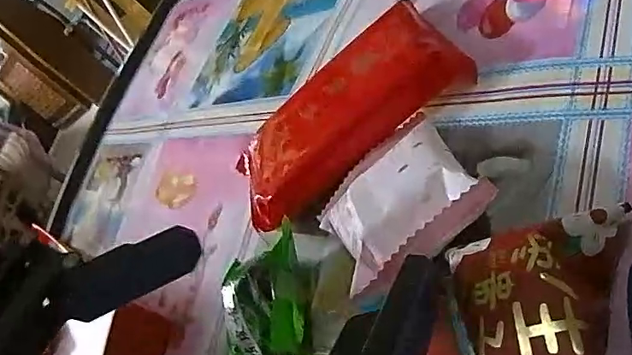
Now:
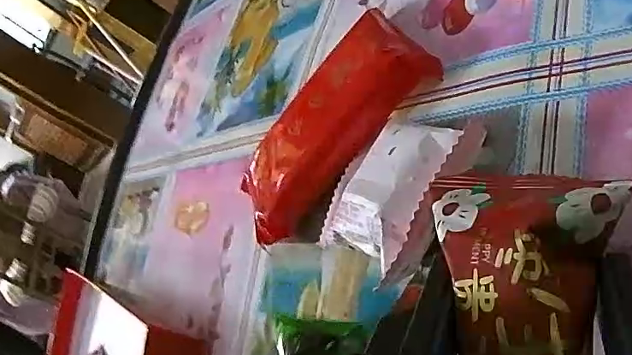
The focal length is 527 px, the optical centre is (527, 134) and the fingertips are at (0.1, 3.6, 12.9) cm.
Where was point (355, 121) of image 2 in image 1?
[377, 112]
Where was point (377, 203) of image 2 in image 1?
[393, 200]
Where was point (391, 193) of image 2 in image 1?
[409, 193]
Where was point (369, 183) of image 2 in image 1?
[385, 179]
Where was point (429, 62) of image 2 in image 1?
[464, 62]
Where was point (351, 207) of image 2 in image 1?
[362, 201]
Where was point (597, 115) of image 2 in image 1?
out of view
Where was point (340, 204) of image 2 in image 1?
[350, 197]
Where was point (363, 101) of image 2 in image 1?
[389, 93]
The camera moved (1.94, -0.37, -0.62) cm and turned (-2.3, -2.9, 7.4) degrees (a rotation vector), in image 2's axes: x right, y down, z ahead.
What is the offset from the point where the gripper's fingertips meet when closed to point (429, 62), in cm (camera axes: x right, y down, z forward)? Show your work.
In image 1: (464, 62)
Lens distortion: small
Corrected for the turn = (464, 62) rotated by (2.3, 2.9, -7.4) degrees = (480, 48)
Shift in x = 480 - 429 = 51 px
Pixels from centre = 480 - 527 = -47 px
Depth = (focal length * move right - pixels from centre * move ahead) / shift = (527 * 1.94 - (-47) * (-0.62)) / 51 = (1022.38 - 29.14) / 51 = 993.24 / 51 = 19.5 cm
Right of the camera = (x - centre x) * depth / focal length = (429 - 527) * 19.5 / 527 = -3.6 cm
Down from the camera = (y - centre y) * depth / focal length = (62 - 134) * 19.5 / 527 = -2.7 cm
Offset = (right, down, depth) - fingertips = (-3.6, -2.7, 19.5) - (0.1, 3.6, 12.9) = (-3.7, -6.3, 6.6) cm
Would the fingertips close on that exact spot? no
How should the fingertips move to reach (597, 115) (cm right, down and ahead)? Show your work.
In image 1: out of view, so can't triangulate
Depth: about 15.0 cm
Right of the camera = (x - centre x) * depth / focal length = (597 - 527) * 15.0 / 527 = 2.0 cm
Down from the camera = (y - centre y) * depth / focal length = (115 - 134) * 15.0 / 527 = -0.5 cm
Offset = (right, down, depth) - fingertips = (2.0, -0.5, 15.0) - (0.1, 3.6, 12.9) = (1.9, -4.1, 2.1) cm
Would the fingertips close on that exact spot? no
